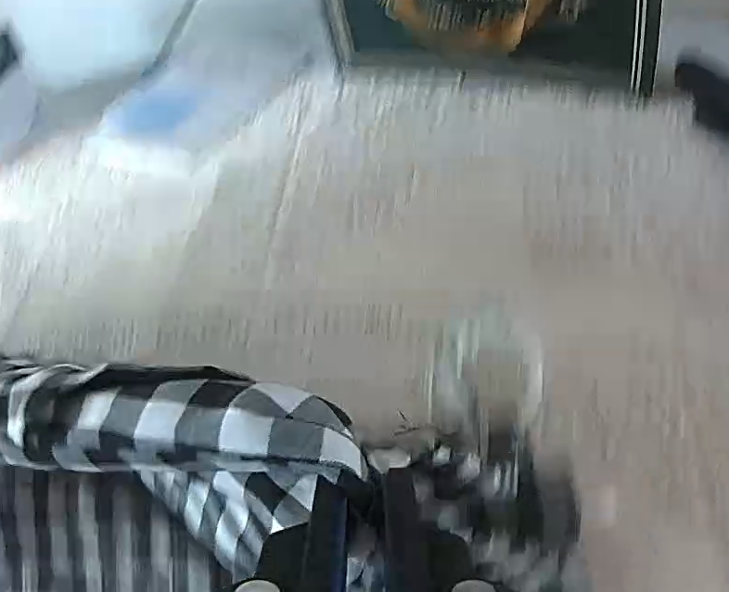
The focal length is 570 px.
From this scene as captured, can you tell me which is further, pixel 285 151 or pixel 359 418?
pixel 285 151

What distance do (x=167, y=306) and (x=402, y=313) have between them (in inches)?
5.78

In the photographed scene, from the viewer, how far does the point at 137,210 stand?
0.412 m

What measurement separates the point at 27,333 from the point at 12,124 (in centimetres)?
36.3

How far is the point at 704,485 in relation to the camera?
0.213 metres

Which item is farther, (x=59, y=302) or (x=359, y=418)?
(x=59, y=302)

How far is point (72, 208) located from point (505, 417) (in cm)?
38.5

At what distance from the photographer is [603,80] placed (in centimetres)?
40.1

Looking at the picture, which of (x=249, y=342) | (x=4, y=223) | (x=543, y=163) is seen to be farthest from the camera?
(x=4, y=223)

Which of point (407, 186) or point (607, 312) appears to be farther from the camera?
point (407, 186)

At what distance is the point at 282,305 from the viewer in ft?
1.060

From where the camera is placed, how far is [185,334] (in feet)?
1.056

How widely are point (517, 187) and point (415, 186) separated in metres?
0.066

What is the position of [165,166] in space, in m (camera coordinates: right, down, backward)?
(-0.163, -0.108, -0.442)

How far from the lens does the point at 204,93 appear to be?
500 millimetres

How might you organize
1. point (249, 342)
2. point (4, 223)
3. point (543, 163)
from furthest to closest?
point (4, 223)
point (543, 163)
point (249, 342)

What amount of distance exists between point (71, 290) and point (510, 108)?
353mm

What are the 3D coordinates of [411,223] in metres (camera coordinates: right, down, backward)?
(0.029, -0.045, -0.349)

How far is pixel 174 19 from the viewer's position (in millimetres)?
718

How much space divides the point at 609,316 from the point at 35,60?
2.979 feet

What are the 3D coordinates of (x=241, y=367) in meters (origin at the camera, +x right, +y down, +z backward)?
(-0.066, 0.038, -0.299)

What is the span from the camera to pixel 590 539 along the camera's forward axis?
0.690 ft

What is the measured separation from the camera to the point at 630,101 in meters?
0.404
